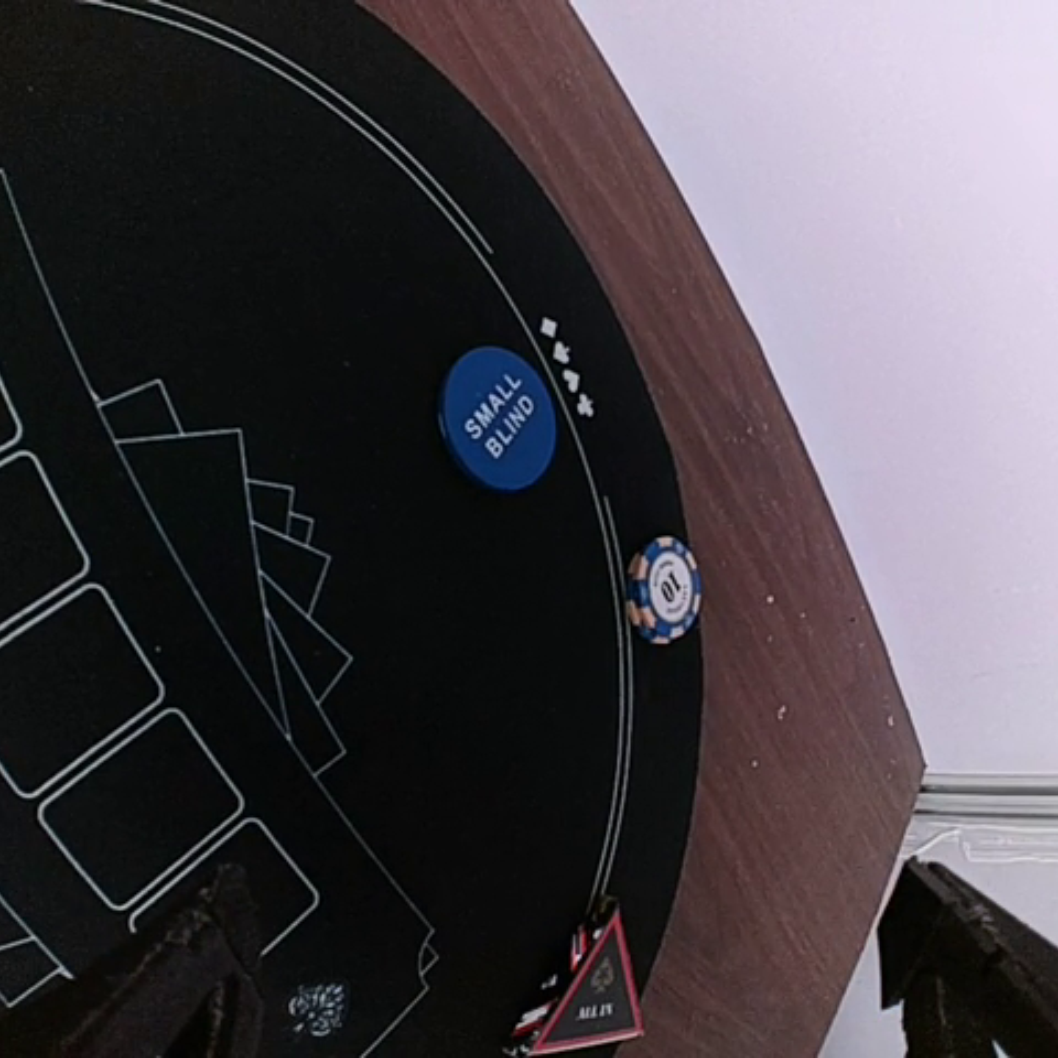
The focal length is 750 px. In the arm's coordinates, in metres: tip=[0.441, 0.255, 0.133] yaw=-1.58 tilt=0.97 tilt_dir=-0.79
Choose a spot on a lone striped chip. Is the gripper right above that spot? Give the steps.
Lone striped chip: pixel (664, 591)
Going straight down, the gripper lands at: (256, 808)
Error right in the image ≈ 0.159 m
Error up in the image ≈ 0.067 m
Image right, in the arm's axes = (cos(yaw), sin(yaw)) = (cos(-1.58), sin(-1.58)) = (-0.009, -1.000)
Image up, in the arm's axes = (-sin(yaw), cos(yaw)) = (1.000, -0.009)
Move = error right × image right + error up × image up = 0.159 × (-0.009, -1.000) + 0.067 × (1.000, -0.009) = (0.066, -0.160) m
Goal = tip + move = (0.441, 0.255) + (0.066, -0.160) = (0.507, 0.095) m
Length of the move = √(0.066² + (-0.160)²) = 0.173 m
Lined up (within 0.02 m)? 0.173 ≥ 0.02, so no
